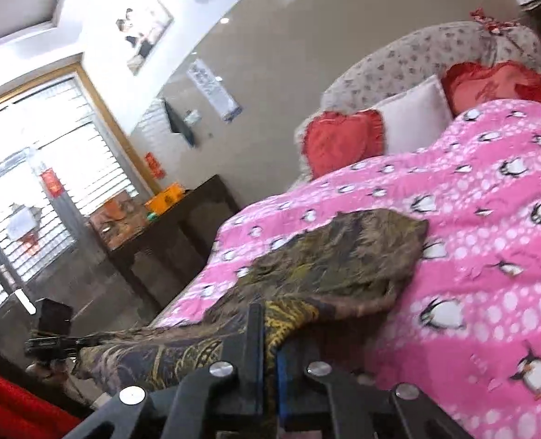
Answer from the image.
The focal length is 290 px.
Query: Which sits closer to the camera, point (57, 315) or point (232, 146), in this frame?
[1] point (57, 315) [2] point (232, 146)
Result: 1
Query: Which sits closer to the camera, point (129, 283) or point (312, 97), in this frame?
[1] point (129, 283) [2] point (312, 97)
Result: 2
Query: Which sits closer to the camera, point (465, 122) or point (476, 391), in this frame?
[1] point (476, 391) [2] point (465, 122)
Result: 1
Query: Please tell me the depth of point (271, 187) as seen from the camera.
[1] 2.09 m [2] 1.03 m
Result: 1
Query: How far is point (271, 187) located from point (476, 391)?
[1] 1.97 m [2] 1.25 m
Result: 1
